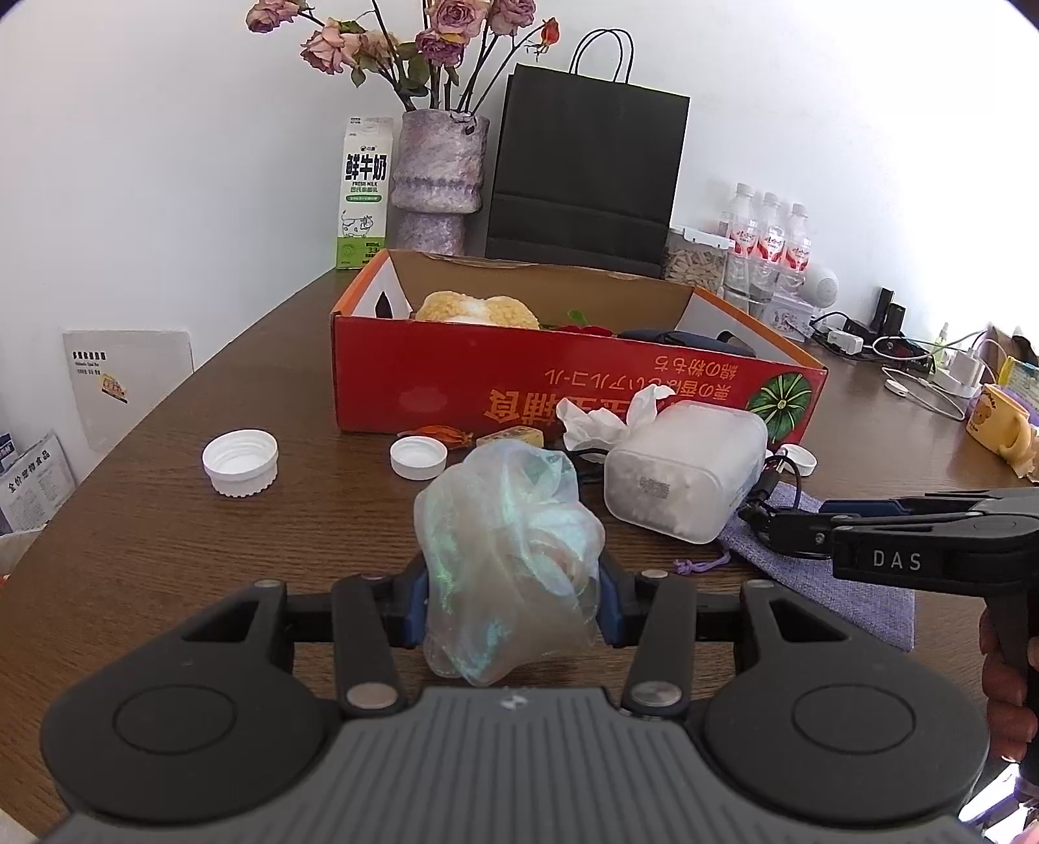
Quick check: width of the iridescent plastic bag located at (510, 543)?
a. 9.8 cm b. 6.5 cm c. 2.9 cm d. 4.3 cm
d.
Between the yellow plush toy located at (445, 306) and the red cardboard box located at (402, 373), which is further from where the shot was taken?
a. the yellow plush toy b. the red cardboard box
a.
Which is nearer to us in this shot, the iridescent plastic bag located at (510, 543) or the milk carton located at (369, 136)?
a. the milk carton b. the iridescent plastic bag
b.
